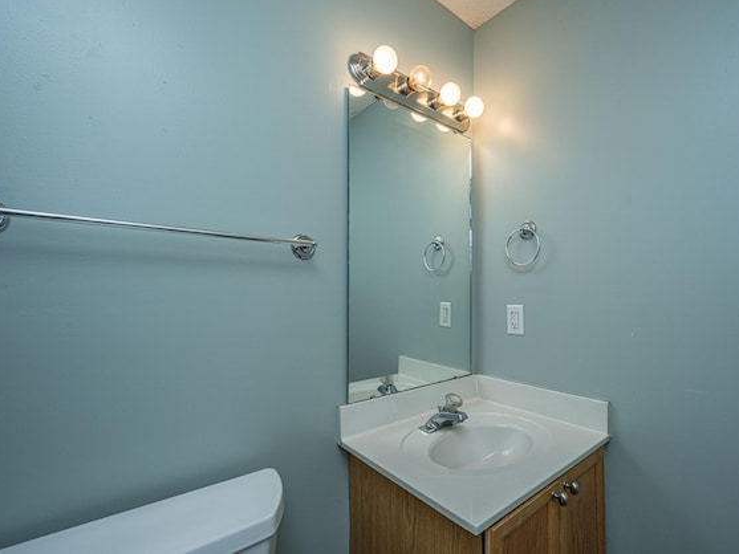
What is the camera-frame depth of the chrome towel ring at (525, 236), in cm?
136.8
